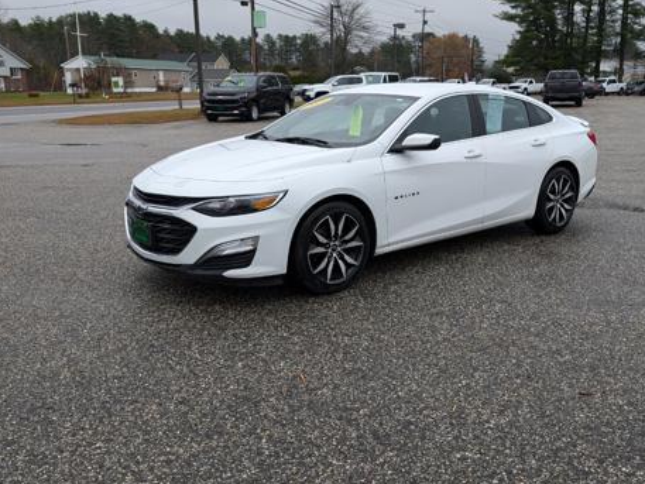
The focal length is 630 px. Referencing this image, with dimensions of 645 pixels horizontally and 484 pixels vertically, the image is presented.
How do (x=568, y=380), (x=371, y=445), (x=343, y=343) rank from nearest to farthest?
(x=371, y=445) → (x=568, y=380) → (x=343, y=343)

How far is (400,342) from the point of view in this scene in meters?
3.36

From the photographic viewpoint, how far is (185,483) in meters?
2.16

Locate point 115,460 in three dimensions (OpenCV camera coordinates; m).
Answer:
(-0.71, 0.75, 2.26)

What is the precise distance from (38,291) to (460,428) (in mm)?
2887

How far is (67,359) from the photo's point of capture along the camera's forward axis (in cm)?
312

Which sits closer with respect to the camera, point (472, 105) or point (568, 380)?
point (568, 380)

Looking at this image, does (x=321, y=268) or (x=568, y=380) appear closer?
(x=568, y=380)

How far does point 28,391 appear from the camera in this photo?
2.73 meters

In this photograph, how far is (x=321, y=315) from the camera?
3.77 meters

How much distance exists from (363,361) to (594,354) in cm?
117

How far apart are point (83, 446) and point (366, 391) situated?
116 centimetres

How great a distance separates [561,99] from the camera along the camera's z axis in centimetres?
2914

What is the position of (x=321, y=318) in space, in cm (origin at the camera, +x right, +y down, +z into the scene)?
(0, 45, 373)

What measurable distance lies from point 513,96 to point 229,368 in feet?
12.0

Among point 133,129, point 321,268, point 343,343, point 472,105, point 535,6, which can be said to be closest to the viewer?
point 343,343

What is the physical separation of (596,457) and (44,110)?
33.5 meters

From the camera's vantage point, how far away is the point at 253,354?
3.26 m

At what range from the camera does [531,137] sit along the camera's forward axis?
5203 mm

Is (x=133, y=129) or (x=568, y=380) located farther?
(x=133, y=129)

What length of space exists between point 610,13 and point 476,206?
5727 cm

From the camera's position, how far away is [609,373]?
9.45 ft

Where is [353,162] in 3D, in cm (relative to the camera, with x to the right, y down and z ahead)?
(21, -53, 416)
